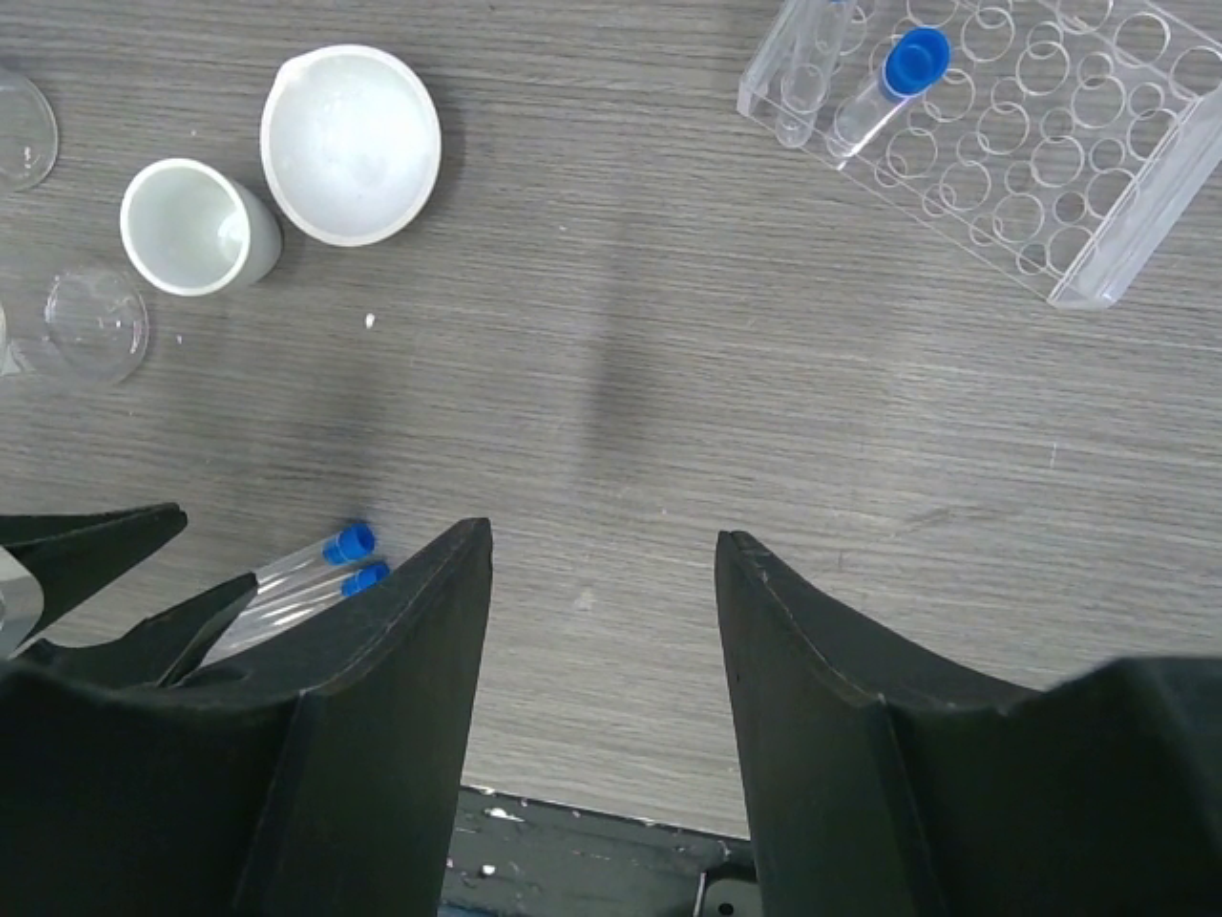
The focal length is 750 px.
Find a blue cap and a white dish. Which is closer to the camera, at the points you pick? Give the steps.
Blue cap: at (919, 62), depth ≈ 17.4 cm
White dish: at (350, 142), depth ≈ 26.2 cm
Depths: 17.4 < 26.2
Closer: blue cap
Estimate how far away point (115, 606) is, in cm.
32.0
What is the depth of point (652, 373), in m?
0.28
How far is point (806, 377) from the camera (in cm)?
27.1
